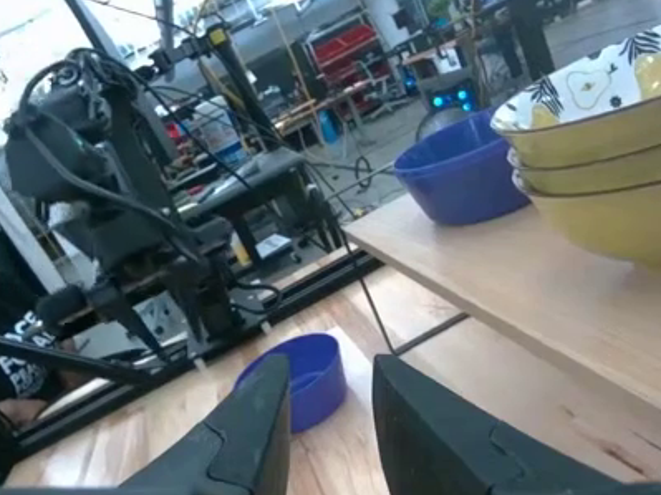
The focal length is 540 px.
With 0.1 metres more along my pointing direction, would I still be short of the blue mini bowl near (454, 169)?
yes
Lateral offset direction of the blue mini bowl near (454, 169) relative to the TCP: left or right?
right
